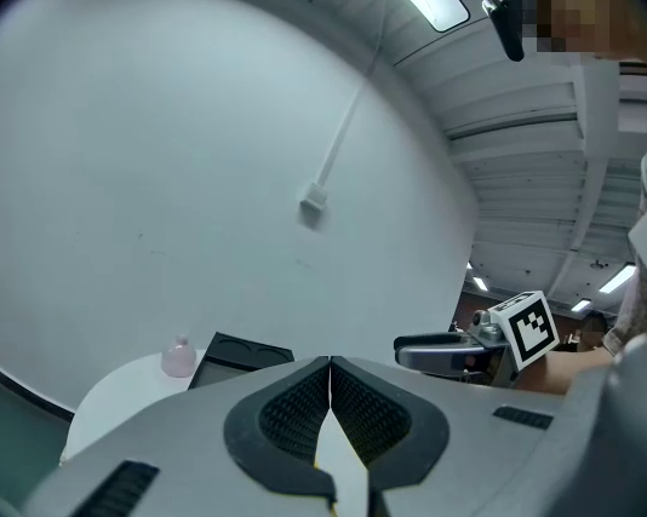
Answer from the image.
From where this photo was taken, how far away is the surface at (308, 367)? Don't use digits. Nine centimetres.
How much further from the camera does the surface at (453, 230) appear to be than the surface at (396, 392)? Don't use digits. One hundred forty-four centimetres.
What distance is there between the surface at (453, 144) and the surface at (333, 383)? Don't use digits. Two hundred seven centimetres.
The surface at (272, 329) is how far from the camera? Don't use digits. Seventy centimetres.
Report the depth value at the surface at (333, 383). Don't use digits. Ten centimetres.
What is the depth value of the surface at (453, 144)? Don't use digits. One hundred thirty-three centimetres.
